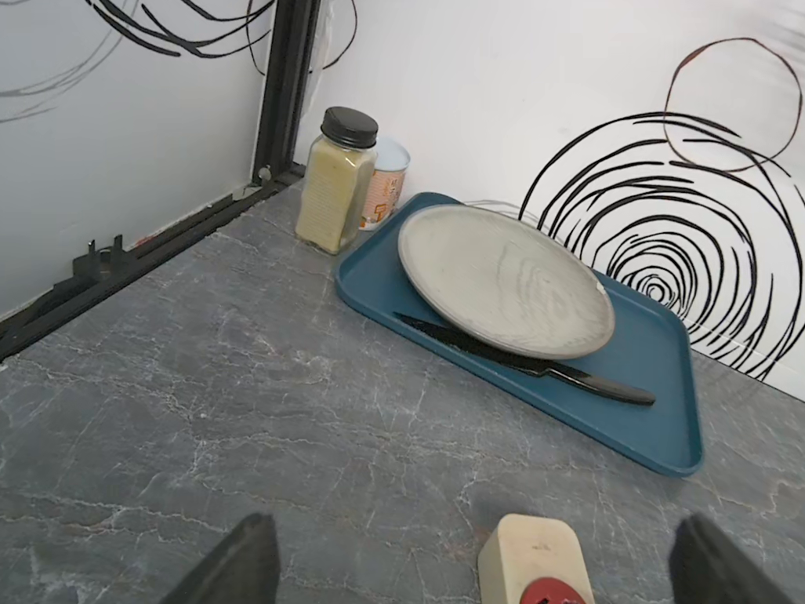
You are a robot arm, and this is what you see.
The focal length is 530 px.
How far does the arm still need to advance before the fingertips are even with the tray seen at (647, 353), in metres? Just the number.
0.320
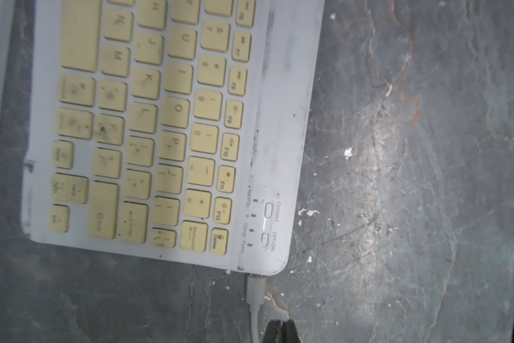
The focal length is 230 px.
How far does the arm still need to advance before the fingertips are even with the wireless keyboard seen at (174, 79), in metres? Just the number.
0.074
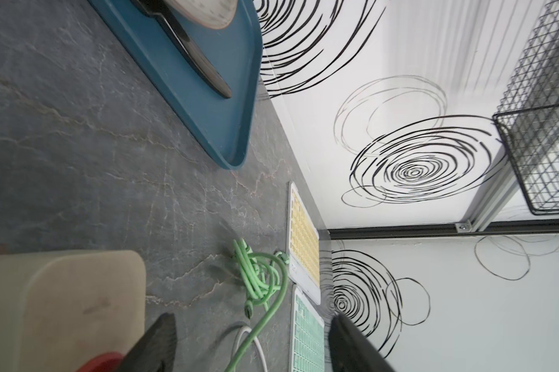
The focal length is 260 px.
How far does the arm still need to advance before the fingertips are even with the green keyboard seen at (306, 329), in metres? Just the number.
0.209
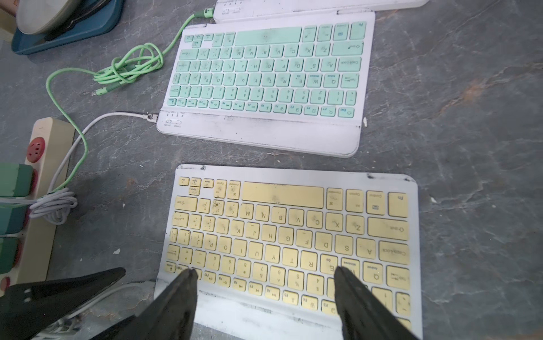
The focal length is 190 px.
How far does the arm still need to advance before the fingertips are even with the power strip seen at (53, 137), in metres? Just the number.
0.209
